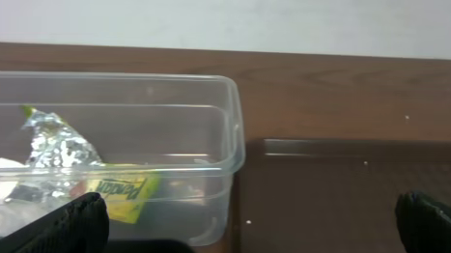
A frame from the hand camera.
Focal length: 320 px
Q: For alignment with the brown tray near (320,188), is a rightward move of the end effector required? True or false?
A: true
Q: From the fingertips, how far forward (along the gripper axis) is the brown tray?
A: 18.1 cm
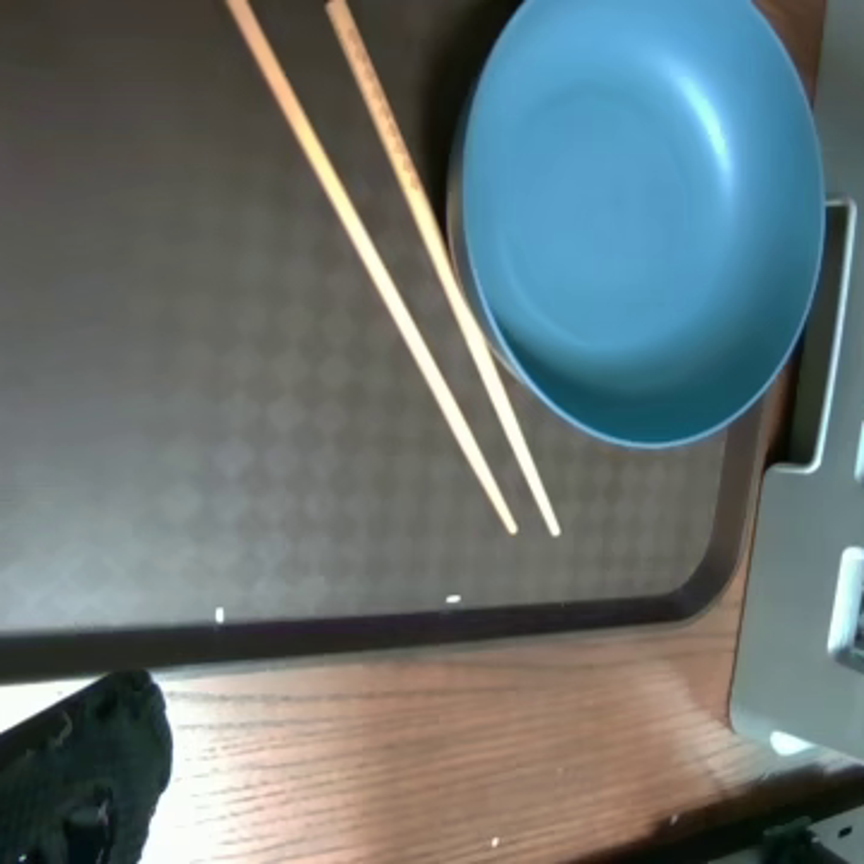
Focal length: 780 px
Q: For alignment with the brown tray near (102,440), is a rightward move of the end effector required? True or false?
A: false
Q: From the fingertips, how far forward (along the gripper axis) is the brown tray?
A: 16.7 cm
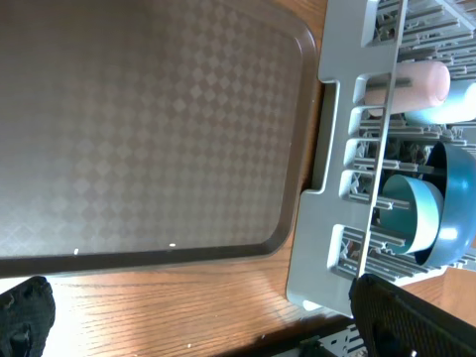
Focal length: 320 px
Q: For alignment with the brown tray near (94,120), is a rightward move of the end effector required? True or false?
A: false
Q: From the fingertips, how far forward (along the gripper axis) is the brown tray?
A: 21.1 cm
